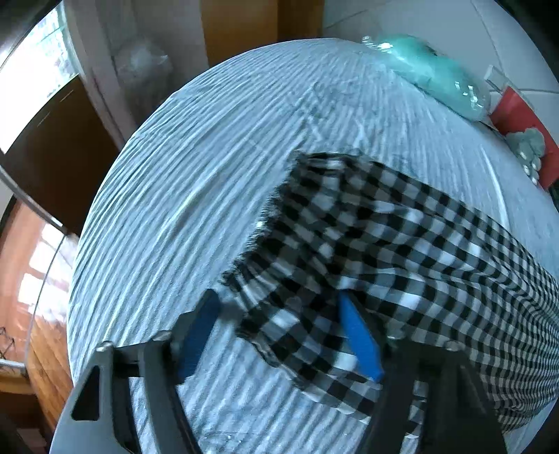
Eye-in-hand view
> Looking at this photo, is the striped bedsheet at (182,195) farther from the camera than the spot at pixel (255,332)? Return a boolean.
True
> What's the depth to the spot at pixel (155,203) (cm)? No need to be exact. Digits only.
17
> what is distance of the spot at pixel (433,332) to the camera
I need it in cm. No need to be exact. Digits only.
11
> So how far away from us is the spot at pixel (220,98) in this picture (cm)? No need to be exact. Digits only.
25
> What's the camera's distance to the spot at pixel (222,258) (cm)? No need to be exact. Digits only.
15
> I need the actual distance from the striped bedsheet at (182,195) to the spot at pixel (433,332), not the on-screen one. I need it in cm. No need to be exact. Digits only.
23
